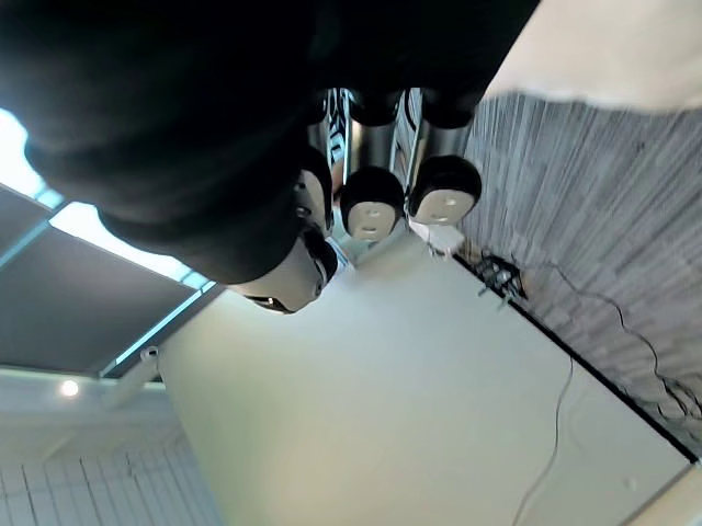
Q1. What's the distance from my viewpoint to the spot at pixel x=165, y=90? In m, please.
A1. 0.045 m.

Q2. The spot at pixel x=238, y=243 — depth? In m, please.
A2. 0.075 m.

Q3. Estimate, in the real 3D scene, the distance from the spot at pixel x=183, y=226 to the spot at pixel x=357, y=140. In m, please.
A3. 0.063 m.

Q4. I'd like the distance from the camera to the spot at pixel x=181, y=83. In m, please.
A4. 0.046 m.

Q5. From this vantage point, how far off is the spot at pixel x=357, y=140? In m, please.
A5. 0.106 m.

